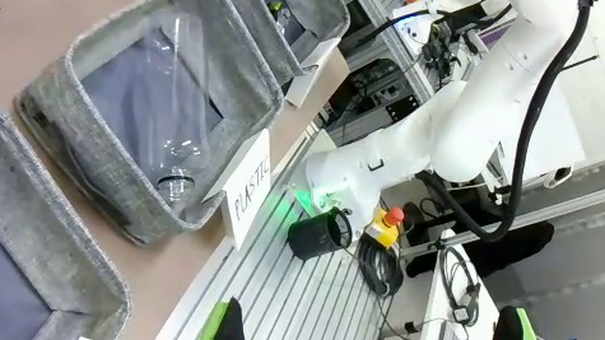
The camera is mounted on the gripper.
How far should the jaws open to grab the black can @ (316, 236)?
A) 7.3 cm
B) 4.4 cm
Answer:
A
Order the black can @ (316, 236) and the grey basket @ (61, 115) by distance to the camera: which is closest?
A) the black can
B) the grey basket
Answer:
B
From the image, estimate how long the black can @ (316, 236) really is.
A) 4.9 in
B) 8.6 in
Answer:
A
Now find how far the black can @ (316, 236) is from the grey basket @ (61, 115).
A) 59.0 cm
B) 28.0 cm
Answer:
A
